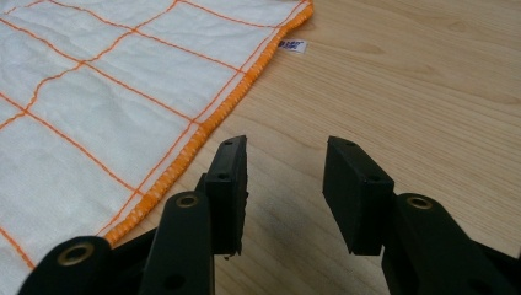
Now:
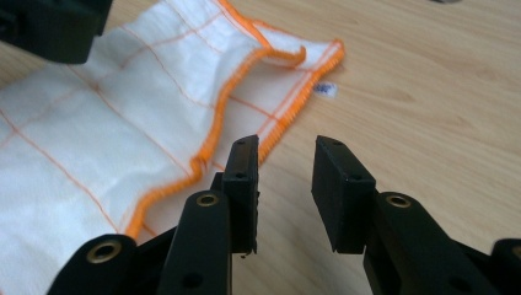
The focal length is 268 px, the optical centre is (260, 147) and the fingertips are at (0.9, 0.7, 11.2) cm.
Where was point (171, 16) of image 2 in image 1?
out of view
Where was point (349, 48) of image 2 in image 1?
[318, 7]
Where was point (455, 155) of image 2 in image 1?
[422, 100]
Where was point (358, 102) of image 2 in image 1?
[327, 56]
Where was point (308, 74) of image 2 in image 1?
[275, 29]
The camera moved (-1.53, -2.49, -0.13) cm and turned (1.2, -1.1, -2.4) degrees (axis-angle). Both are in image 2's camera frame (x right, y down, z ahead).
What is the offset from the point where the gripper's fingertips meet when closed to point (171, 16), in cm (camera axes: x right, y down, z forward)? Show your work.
In image 1: out of view, so can't triangulate
Estimated depth ≈ 20.5 cm
Right of the camera = (x - centre x) · depth / focal length = (171 - 260) · 20.5 / 268 = -6.8 cm
Down from the camera = (y - centre y) · depth / focal length = (16 - 147) · 20.5 / 268 = -10.0 cm
From the fingertips = (right, down, depth) - fingertips = (-6.8, -10.0, 20.5) - (0.9, 0.7, 11.2) = (-7.7, -10.7, 9.3) cm
Between the fingers? no
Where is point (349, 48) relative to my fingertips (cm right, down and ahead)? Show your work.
In image 1: (318, 7)
Lens distortion: small
Without the rotation = (318, 7) rotated by (-1.2, 1.1, 2.4) degrees = (328, 16)
Shift in y = 16 - 48 = -32 px
Pixels from centre = 16 - 147 = -131 px
Depth = (focal length · move down - pixels from centre · move ahead) / shift = (268 · (-2.49) - (-131) · (-0.13)) / (-32) = (-667.32 - 17.03) / (-32) = -684.35 / (-32) = 21.4 cm
Right of the camera = (x - centre x) · depth / focal length = (349 - 260) · 21.4 / 268 = 7.1 cm
Down from the camera = (y - centre y) · depth / focal length = (48 - 147) · 21.4 / 268 = -7.9 cm
From the fingertips = (right, down, depth) - fingertips = (7.1, -7.9, 21.4) - (0.9, 0.7, 11.2) = (6.2, -8.6, 10.2) cm
Between the fingers? no
